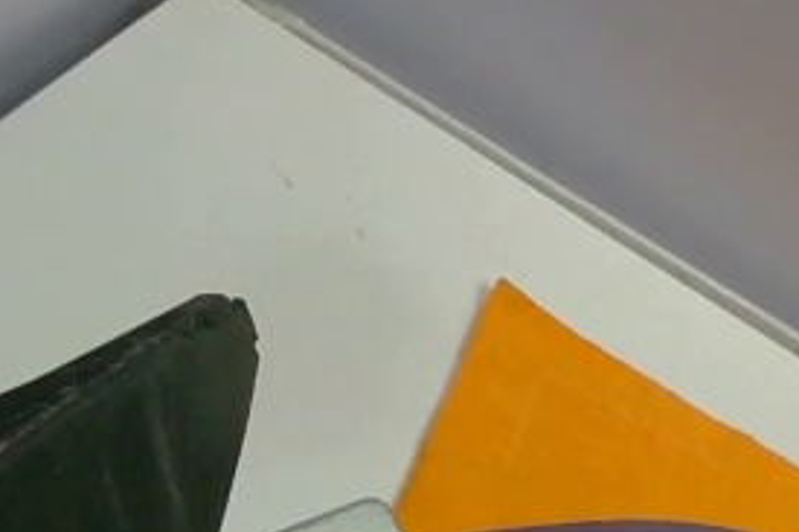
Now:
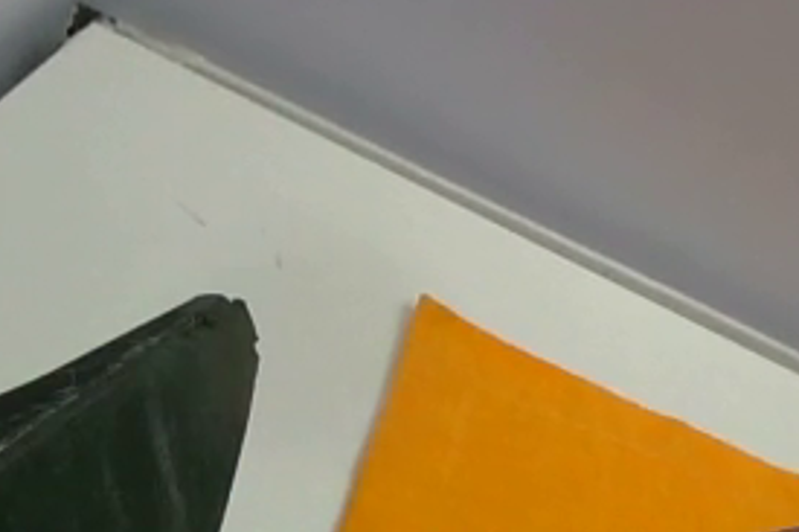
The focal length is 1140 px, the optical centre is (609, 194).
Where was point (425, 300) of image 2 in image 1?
[502, 284]
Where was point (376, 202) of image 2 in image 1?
[460, 181]
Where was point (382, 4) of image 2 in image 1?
out of view
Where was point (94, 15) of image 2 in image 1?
out of view
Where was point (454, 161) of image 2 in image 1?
[540, 148]
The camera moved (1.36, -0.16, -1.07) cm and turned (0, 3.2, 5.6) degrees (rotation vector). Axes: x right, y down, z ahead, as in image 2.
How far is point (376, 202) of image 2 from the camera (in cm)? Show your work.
Same point in image 1: (460, 181)
Lens distortion: small
Corrected for the turn = (460, 181) rotated by (0, -3.2, -5.6) degrees = (394, 199)
Shift in x = 394 - 376 = 18 px
Pixels from centre = 394 - 609 = -215 px
Depth = (focal length * move right - pixels from centre * move ahead) / shift = (1140 * 1.36 - (-215) * (-1.07)) / 18 = (1550.4 - 230.05) / 18 = 1320.35 / 18 = 73.4 cm
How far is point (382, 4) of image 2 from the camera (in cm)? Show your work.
Same point in image 1: out of view, so can't triangulate
Depth by eye: about 75.1 cm
